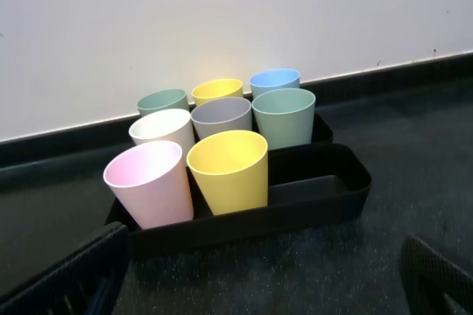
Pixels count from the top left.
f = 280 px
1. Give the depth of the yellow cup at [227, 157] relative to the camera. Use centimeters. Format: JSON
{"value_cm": 29.3}
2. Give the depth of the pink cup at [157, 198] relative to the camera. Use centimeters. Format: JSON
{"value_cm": 25.3}
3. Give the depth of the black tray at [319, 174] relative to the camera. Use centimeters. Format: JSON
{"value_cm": 33.2}
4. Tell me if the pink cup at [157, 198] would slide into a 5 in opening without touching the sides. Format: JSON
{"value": true}
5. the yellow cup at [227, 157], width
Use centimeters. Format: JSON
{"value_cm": 6.5}
